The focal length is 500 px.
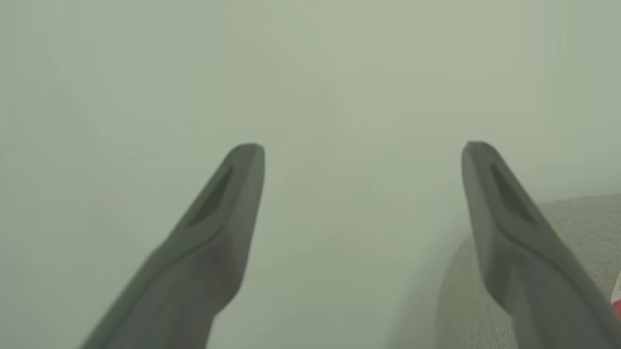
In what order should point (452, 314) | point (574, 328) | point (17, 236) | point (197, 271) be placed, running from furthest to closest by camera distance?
point (17, 236), point (452, 314), point (197, 271), point (574, 328)

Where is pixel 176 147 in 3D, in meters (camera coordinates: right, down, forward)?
(-0.146, -0.031, 0.575)

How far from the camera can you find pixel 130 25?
513 millimetres

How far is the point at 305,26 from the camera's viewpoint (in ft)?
1.58

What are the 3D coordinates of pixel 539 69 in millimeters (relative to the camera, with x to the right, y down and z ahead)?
(224, -101, 457)

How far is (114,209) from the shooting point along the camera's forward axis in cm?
63.2

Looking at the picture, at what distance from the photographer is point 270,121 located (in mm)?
540

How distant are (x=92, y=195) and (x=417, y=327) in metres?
0.42

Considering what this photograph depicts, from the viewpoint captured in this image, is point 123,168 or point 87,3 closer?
point 87,3

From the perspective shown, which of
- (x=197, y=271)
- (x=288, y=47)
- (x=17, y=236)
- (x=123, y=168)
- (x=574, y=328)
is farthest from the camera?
(x=17, y=236)

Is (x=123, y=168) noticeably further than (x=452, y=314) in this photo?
Yes

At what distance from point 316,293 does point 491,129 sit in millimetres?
300

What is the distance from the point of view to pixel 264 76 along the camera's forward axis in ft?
1.69

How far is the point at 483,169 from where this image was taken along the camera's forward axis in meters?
0.10

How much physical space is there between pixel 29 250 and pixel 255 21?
0.43 m

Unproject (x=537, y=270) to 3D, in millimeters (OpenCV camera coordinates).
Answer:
(35, 15, 75)

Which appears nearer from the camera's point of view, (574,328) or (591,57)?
(574,328)

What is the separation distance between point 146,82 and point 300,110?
6.46 inches

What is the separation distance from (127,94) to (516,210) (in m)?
0.53

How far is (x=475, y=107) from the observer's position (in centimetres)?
48.9

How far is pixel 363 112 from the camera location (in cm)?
51.5

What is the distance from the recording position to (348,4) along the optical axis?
0.46 m

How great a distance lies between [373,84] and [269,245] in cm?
23.9
